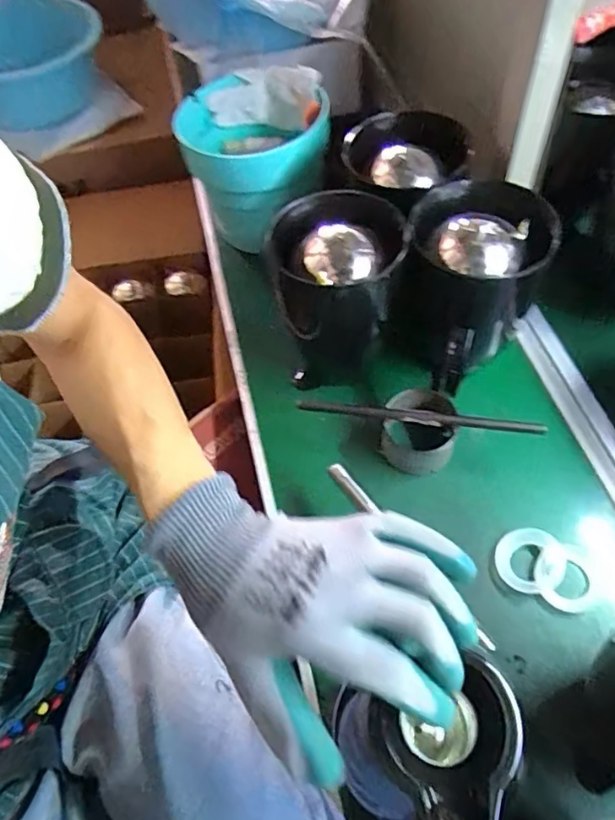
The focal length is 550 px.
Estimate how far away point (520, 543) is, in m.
0.510
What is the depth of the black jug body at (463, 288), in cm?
57.4
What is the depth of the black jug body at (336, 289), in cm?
59.3
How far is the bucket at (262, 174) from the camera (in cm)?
74.7
